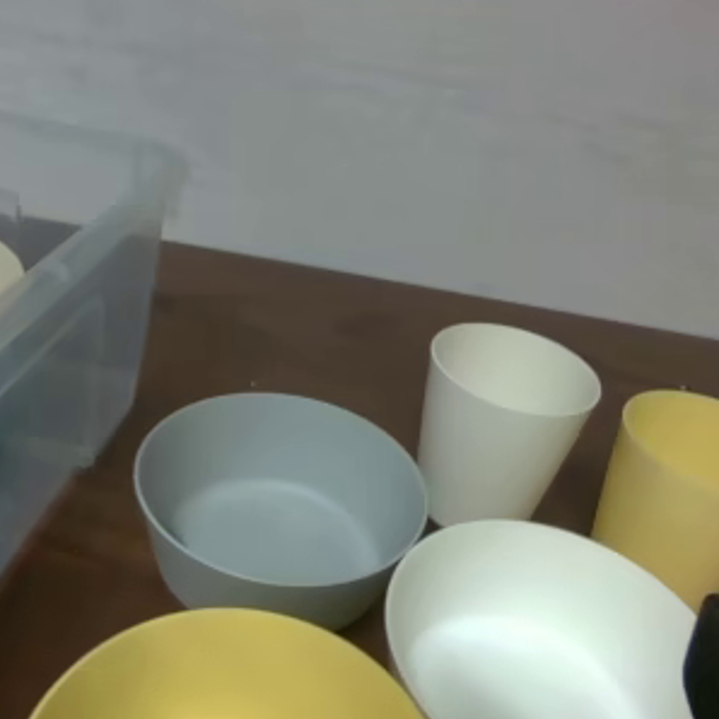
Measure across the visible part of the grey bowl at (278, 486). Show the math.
Real size: about 11.8 cm
Opposite edges: (137, 485), (421, 529)
Size in pixels = sqrt((421 - 137)^2 + (529 - 485)^2) = 287 px
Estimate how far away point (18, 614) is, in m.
0.30
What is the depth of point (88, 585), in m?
0.32
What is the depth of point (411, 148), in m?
0.57
